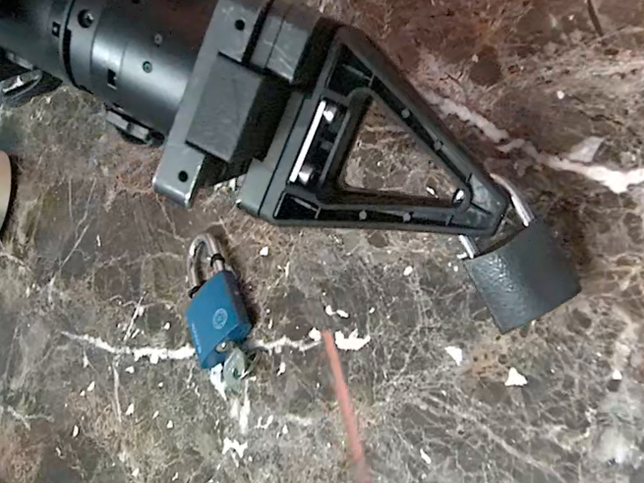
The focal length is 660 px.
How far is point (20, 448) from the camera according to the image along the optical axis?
0.539 m

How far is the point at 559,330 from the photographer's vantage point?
23.5cm

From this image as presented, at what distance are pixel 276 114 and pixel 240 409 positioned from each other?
19.2cm

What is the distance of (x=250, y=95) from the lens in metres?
0.189

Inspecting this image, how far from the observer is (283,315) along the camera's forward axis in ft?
1.131

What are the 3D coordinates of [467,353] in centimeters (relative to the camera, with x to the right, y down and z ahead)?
(5.9, 4.1, 26.3)

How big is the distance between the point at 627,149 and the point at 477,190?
0.189 feet

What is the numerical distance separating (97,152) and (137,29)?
0.330 metres

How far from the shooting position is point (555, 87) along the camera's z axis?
0.815 feet

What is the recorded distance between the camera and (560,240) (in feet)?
0.783

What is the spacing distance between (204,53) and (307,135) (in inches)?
1.64

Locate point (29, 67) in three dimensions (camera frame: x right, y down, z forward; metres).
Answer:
(-0.113, -0.065, 0.265)

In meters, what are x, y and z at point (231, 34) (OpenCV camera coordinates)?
(-0.025, -0.055, 0.187)

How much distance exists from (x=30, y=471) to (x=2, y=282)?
0.173 m

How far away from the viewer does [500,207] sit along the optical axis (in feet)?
0.724

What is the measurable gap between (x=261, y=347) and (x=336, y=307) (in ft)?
0.186

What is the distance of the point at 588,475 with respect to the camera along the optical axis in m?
0.222

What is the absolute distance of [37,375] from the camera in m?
0.535
